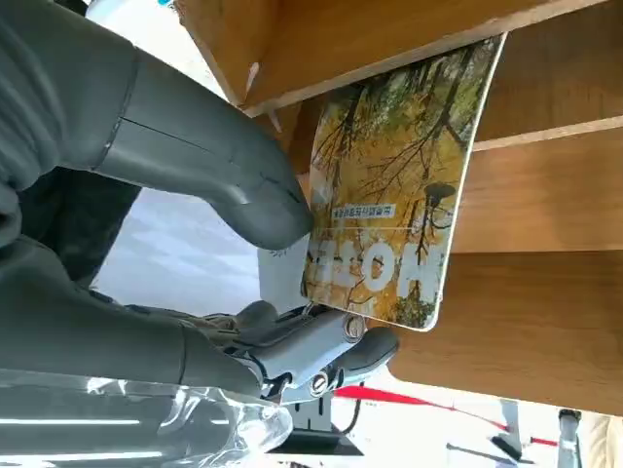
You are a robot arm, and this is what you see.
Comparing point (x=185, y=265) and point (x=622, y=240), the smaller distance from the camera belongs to point (x=622, y=240).
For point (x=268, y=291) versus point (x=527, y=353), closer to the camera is point (x=527, y=353).
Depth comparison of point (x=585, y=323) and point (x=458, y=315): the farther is point (x=458, y=315).
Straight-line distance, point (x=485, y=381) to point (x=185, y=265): 354 cm.
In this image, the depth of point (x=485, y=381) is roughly 20 cm.
